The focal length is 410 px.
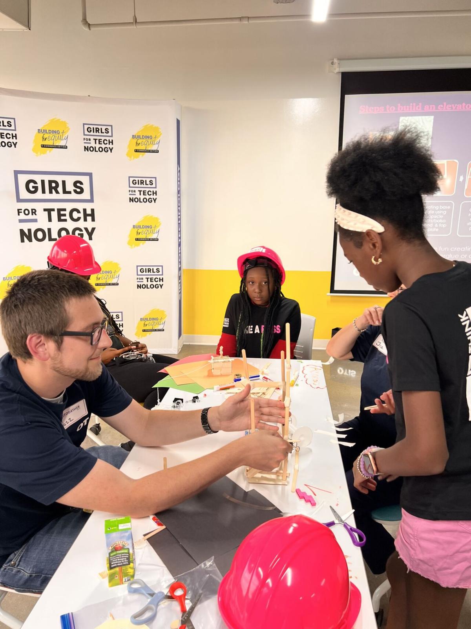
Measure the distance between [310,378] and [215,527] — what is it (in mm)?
1269

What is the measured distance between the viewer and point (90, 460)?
123 cm

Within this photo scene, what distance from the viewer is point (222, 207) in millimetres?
5375

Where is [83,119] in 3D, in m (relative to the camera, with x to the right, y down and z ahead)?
(-1.71, -2.19, 4.55)

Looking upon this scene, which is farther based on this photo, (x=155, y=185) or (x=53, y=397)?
(x=155, y=185)

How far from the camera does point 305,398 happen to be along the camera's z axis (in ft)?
6.81

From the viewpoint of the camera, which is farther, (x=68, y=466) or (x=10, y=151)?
(x=10, y=151)

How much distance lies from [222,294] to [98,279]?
5.38 feet

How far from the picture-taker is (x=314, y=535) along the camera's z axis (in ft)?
2.82

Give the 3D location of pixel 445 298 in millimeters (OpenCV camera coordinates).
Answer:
(543, -40, 1048)

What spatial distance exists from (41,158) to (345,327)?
406 centimetres

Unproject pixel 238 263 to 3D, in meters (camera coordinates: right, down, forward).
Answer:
(0.02, -0.38, 3.02)

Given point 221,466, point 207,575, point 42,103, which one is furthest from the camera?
point 42,103

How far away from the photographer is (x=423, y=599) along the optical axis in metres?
1.23

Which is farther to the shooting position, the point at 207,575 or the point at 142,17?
the point at 142,17

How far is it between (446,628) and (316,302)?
4403mm

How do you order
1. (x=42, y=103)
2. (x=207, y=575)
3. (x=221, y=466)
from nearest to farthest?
(x=207, y=575) < (x=221, y=466) < (x=42, y=103)

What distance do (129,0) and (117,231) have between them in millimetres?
2708

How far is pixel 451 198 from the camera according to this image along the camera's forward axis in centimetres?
485

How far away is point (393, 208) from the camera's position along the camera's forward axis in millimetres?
1122

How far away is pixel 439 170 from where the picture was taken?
1170 millimetres

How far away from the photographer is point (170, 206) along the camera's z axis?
4.88 m

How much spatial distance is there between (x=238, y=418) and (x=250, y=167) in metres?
4.26
